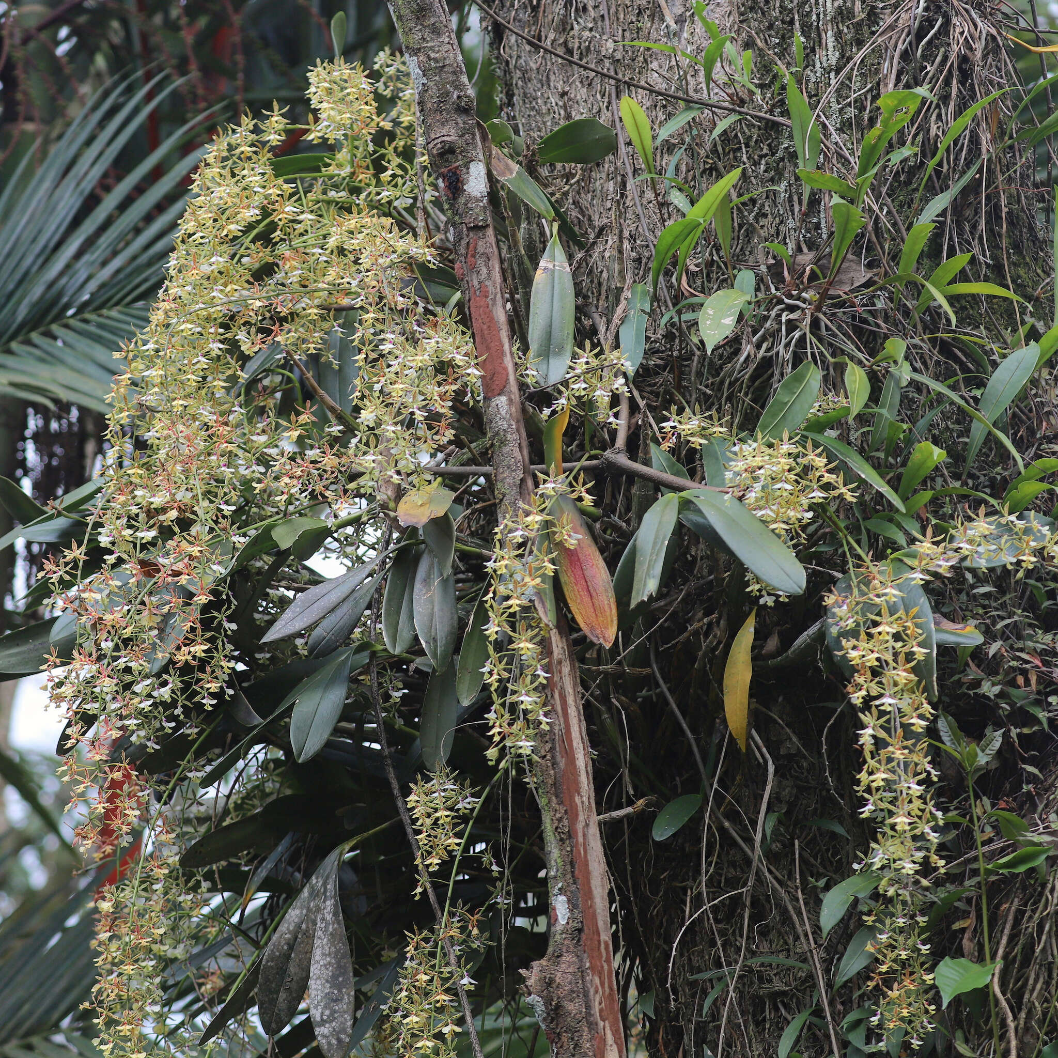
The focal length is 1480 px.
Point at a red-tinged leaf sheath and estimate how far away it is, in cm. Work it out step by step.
Pixel: (584, 576)
Edges: (560, 496), (605, 646)
Size in the image = sqrt((605 - 560)^2 + (646 - 496)^2) = 157 px
Actual size ≈ 13.5 cm
Distance = focal length * actual size / size in the image = 1480 * 13.5 / 157 = 127.3 cm
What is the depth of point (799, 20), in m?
1.65
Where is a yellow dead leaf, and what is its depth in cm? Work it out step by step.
Pixel: (740, 680)
Edges: (742, 750), (755, 607)
Size in the image = sqrt((755 - 742)^2 + (750 - 607)^2) = 144 px
Actual size ≈ 13.1 cm
Distance = focal length * actual size / size in the image = 1480 * 13.1 / 144 = 134.6 cm
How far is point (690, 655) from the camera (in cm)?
150.2
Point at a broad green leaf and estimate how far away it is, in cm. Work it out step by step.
Pixel: (293, 951)
Edges: (266, 1031), (340, 845)
Size in the image = sqrt((340 - 266)^2 + (1031 - 845)^2) = 200 px
Actual size ≈ 19.2 cm
Distance = focal length * actual size / size in the image = 1480 * 19.2 / 200 = 142.1 cm
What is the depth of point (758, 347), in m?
1.54
